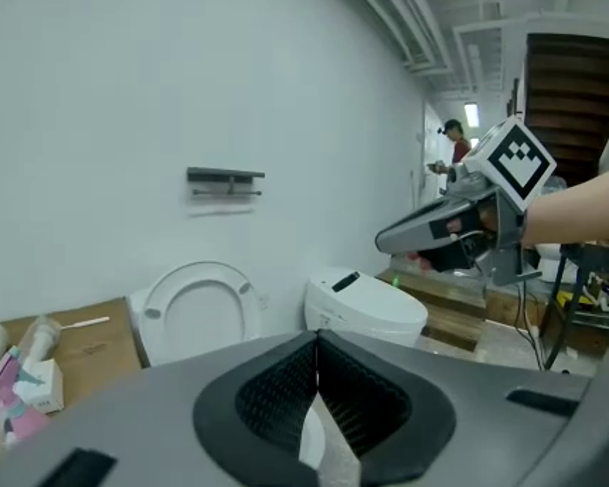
1. Tell me the distance between the camera and the spot at pixel (411, 78).
A) 72.6 cm
B) 202.1 cm
C) 337.2 cm
D) 121.2 cm
B
2. how far is the raised lid at (201, 305) from the spot at pixel (411, 78) in real life
A) 608.7 cm
B) 309.8 cm
C) 1195.8 cm
D) 2349.4 cm
B
3. Would you say the raised lid at (201, 305) lies more than 90 cm from where the camera is?
A) Yes
B) No
B
4. distance from camera to the spot at pixel (186, 89)?
A) 62.9 cm
B) 92.2 cm
A
5. What's the depth to the spot at pixel (278, 234)?
A) 110.7 cm
B) 176.5 cm
C) 281.4 cm
A
6. I want to know how far the spot at pixel (241, 95) is from the camera.
A) 26.8 cm
B) 45.9 cm
C) 78.5 cm
C
7. In this picture, how far from the camera is the spot at pixel (404, 248)?
A) 41.7 cm
B) 9.6 cm
C) 20.0 cm
C
